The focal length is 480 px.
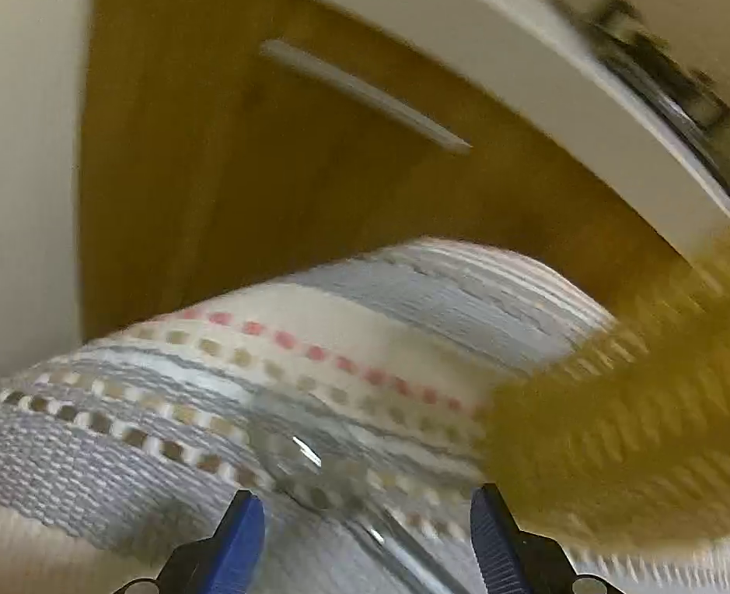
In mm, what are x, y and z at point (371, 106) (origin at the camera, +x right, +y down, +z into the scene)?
(3, -117, 275)

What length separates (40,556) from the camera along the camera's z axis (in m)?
0.110

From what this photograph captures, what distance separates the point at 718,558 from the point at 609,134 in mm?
309

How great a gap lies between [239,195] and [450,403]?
236 millimetres

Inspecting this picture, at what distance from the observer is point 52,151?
0.332 m

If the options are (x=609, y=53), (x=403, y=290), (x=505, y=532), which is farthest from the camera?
(x=609, y=53)

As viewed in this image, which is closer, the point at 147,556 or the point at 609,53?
the point at 147,556

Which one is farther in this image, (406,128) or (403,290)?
(406,128)

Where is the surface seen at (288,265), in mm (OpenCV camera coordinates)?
(-64, -27, 400)

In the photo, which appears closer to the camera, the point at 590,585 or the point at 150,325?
the point at 590,585

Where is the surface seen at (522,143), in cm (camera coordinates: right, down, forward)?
(9.1, -9.3, 26.3)

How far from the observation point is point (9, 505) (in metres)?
0.114

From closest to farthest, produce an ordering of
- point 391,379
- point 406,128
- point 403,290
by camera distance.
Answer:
1. point 391,379
2. point 403,290
3. point 406,128

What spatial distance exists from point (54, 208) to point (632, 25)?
64.2 centimetres

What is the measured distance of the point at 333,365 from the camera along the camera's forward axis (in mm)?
198

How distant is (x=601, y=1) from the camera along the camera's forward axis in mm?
606

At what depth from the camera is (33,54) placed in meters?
0.238

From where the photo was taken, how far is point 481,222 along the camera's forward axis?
0.315 metres

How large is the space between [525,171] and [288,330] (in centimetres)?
17.6

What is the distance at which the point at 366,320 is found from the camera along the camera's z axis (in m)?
0.219

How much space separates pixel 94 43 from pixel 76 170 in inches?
5.42

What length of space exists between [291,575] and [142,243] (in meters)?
0.370

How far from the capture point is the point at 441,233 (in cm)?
33.2
